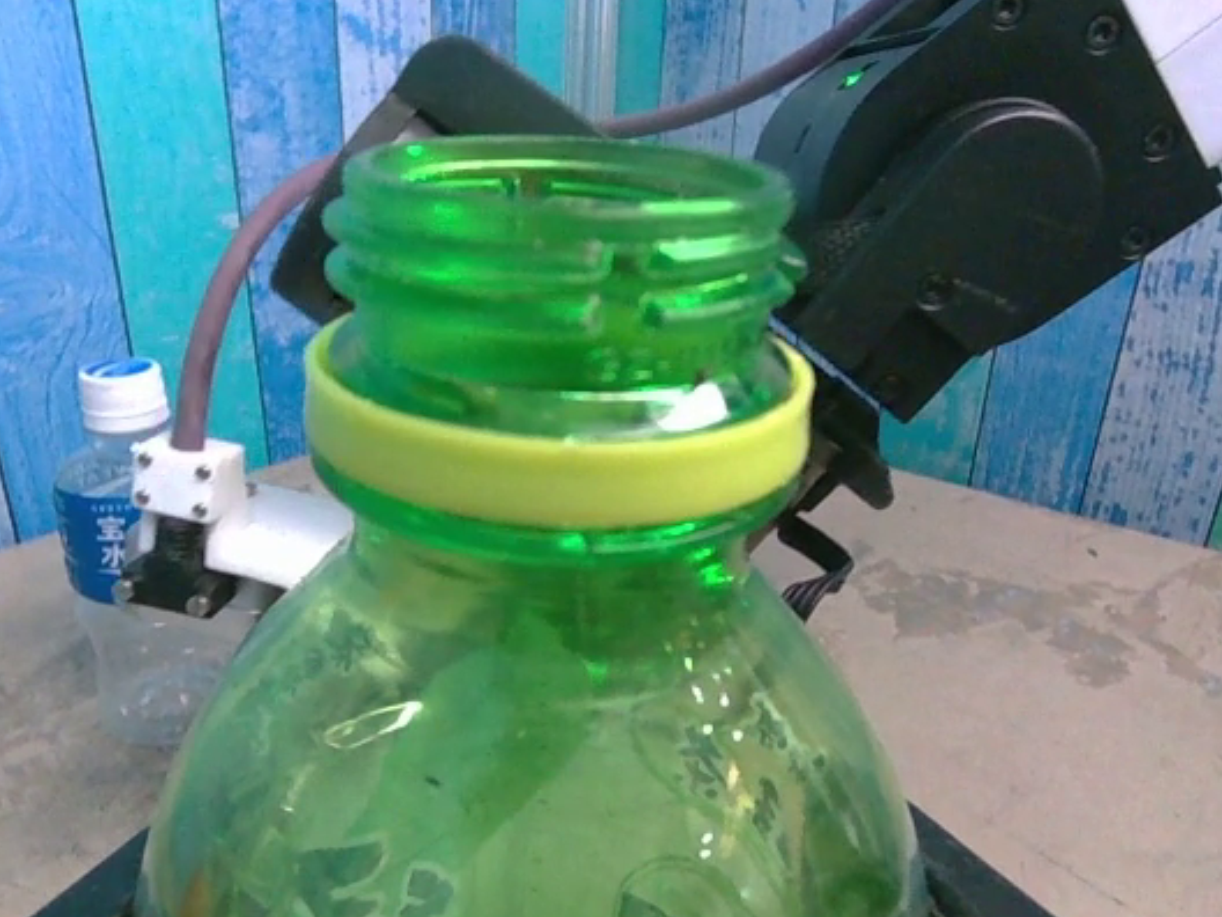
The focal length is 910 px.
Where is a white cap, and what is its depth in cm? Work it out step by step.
Pixel: (123, 399)
Edges: (119, 360), (127, 432)
Apparent span = √((127 - 119)² + (432 - 360)²) = 72 px
Real span ≈ 2.8 cm
Depth = focal length × real span / apparent span = 910 × 2.8 / 72 = 35.4 cm
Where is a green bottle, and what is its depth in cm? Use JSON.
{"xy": [531, 783], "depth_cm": 5.8}
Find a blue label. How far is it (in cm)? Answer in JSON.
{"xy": [93, 522], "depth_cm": 33.8}
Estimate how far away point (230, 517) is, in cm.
21.6
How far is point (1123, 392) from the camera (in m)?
0.638
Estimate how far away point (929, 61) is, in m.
0.155
